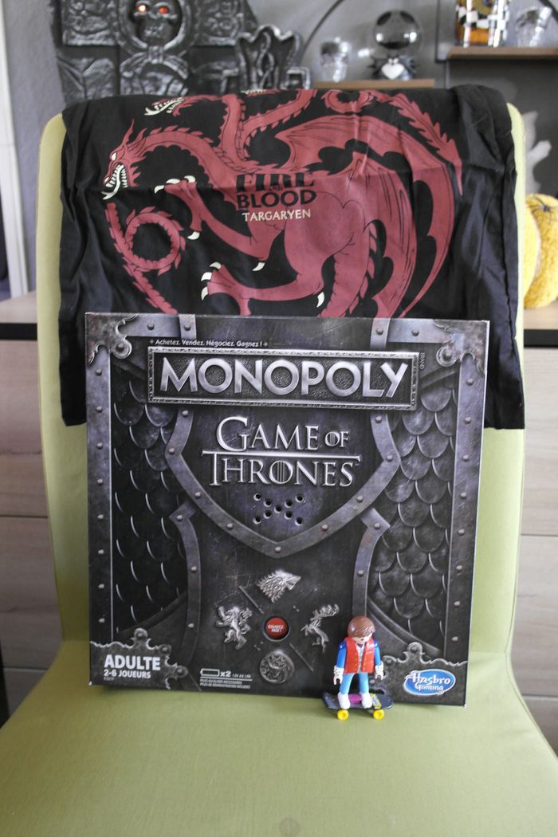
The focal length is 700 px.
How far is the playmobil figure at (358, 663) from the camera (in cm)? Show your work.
Opposite edges: (363, 615), (363, 708)
Actual span ≈ 7.1 cm
Apparent span = 708 - 615 = 93 px
Depth = focal length * actual span / apparent span = 700 * 7.1 / 93 = 53.4 cm
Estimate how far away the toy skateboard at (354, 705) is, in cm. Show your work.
Opposite edges: (326, 707), (393, 703)
Actual span ≈ 5.2 cm
Apparent span = sqrt((393 - 326)^2 + (707 - 703)^2) = 67 px
Depth = focal length * actual span / apparent span = 700 * 5.2 / 67 = 54.3 cm
